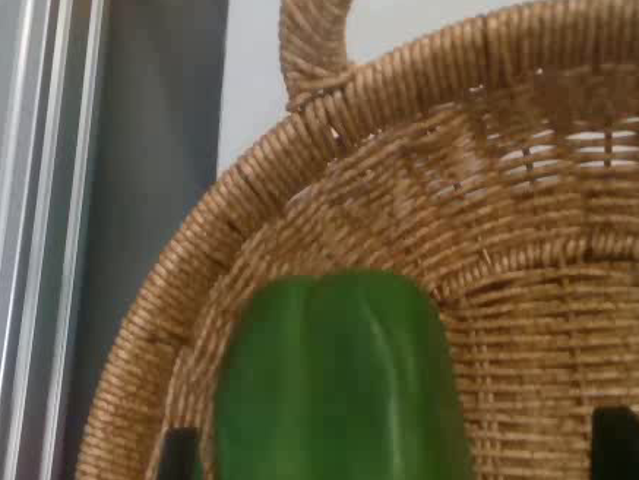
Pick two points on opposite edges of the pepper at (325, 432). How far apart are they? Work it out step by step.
Real size ≈ 6.8 cm
Edges: (214, 455), (459, 405)
Size in pixels = √((459 - 214)² + (455 - 405)²) = 250 px
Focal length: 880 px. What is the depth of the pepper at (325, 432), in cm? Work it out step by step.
Depth = focal length × real size / size in pixels = 880 × 6.8 / 250 = 23.9 cm
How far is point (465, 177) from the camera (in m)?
0.267
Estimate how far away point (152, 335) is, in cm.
25.7
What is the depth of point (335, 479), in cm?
22.0
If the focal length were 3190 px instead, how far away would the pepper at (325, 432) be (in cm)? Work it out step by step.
Depth = focal length × real size / size in pixels = 3190 × 6.8 / 250 = 86.8 cm
